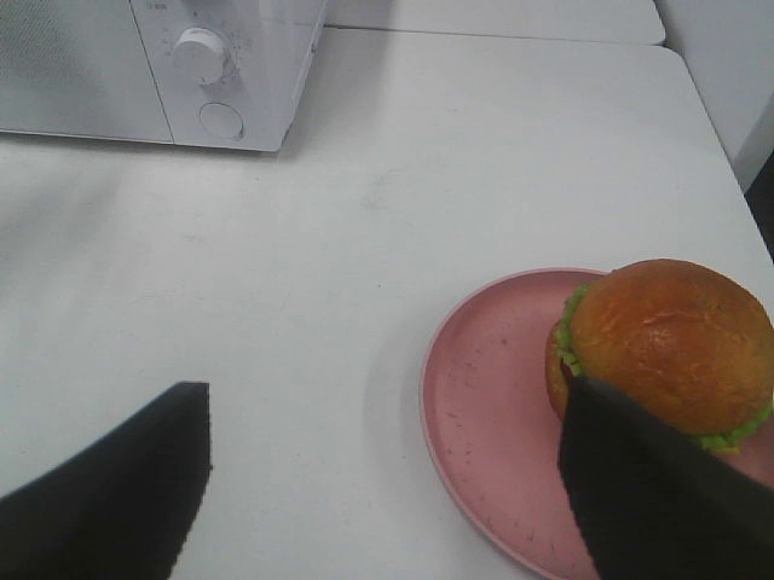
Input: Should you shift left or right to be lined up with the glossy golden-brown burger bun at (671, 346)?
Output: Right
Input: What is the remaining forward travel for the fingers to reach the glossy golden-brown burger bun at (671, 346)?
Output: 15.7 cm
